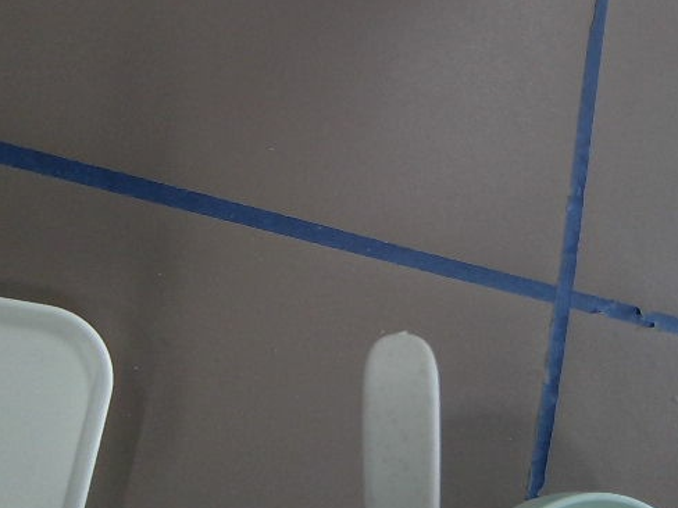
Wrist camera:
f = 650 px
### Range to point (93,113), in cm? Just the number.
30.4

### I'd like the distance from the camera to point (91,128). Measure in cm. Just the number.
30.3

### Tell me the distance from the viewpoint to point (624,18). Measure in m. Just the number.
0.387

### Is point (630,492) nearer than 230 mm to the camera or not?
No

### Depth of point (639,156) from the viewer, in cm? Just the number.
37.8

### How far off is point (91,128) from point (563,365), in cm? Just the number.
26.9

